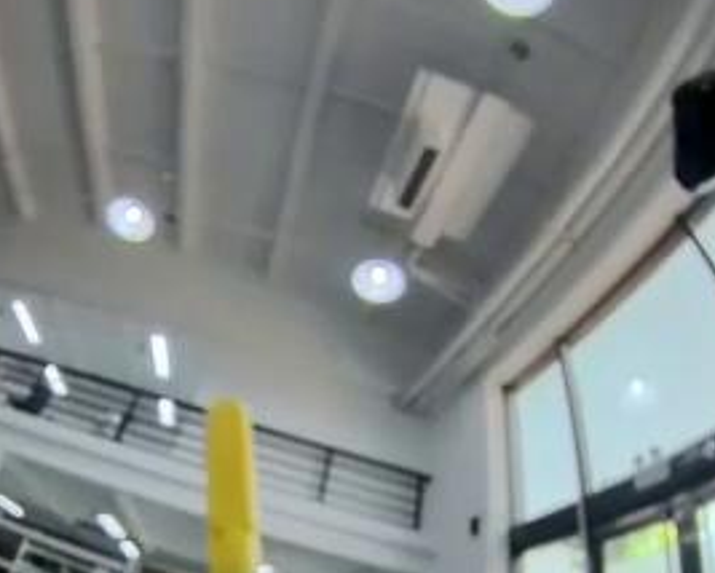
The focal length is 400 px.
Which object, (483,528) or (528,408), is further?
(528,408)

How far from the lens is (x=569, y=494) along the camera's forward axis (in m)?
3.130

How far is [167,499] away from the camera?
318.8 centimetres

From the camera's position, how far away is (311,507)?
369.6 centimetres

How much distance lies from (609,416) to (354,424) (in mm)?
2813

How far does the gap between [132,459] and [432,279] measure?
3741 millimetres

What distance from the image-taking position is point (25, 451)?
9.808ft

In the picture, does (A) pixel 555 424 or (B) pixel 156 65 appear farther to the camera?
(B) pixel 156 65

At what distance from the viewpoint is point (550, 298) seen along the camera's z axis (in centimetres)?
399.7

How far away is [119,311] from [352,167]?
349.7 cm

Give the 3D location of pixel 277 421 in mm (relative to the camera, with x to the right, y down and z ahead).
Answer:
(-910, 1571, 4563)

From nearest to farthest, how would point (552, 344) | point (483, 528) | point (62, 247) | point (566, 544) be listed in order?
point (566, 544) → point (483, 528) → point (552, 344) → point (62, 247)

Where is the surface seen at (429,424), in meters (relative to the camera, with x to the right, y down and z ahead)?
(1.011, 1.751, 5.283)

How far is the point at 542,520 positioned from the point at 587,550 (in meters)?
0.625

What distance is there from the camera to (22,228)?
5.373 meters

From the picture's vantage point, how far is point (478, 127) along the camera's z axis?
11.832ft

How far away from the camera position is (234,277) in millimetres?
5863

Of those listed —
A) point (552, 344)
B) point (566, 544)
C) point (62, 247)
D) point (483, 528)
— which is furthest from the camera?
point (62, 247)

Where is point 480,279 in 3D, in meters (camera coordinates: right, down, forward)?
(1.517, -0.117, 5.325)

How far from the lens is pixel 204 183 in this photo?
17.398 feet

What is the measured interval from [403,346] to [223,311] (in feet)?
8.422

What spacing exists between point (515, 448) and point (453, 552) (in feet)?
4.031

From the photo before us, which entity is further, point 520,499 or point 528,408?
point 528,408
